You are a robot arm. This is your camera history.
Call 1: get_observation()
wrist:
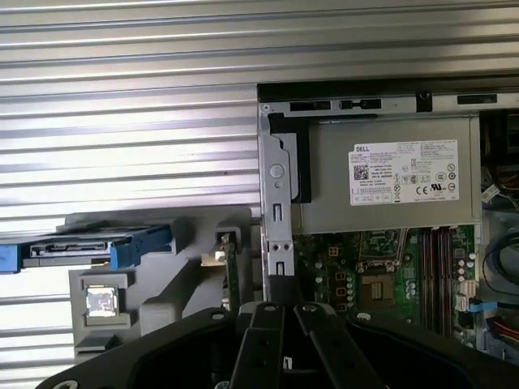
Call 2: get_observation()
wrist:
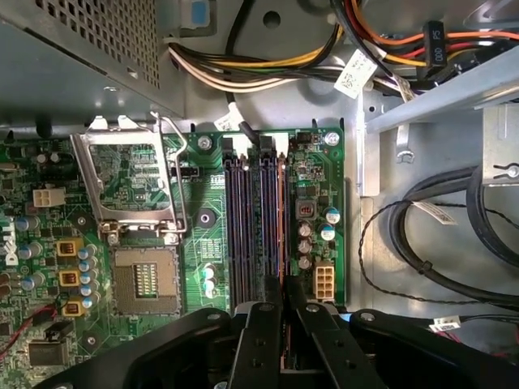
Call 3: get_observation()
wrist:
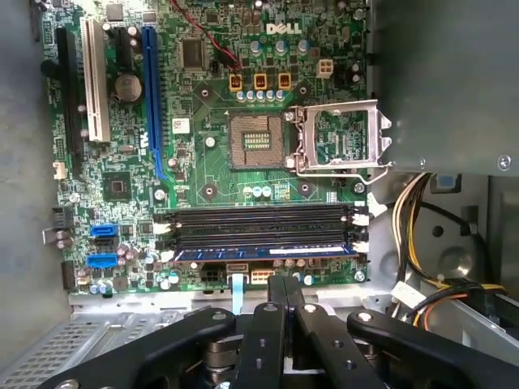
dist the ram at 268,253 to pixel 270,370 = 16.2cm
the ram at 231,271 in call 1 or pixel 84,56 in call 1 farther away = pixel 84,56 in call 1
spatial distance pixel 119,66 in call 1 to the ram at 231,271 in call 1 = 27.0cm
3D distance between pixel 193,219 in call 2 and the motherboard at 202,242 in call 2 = 1.5cm
